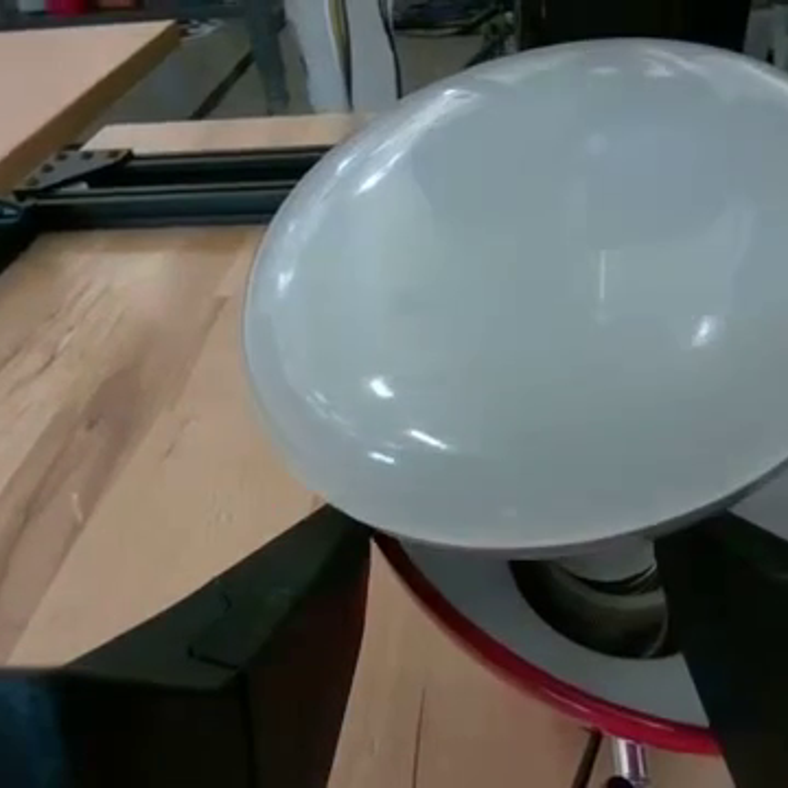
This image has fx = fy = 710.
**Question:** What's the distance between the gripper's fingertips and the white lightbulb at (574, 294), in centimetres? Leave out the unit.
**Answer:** 3.9

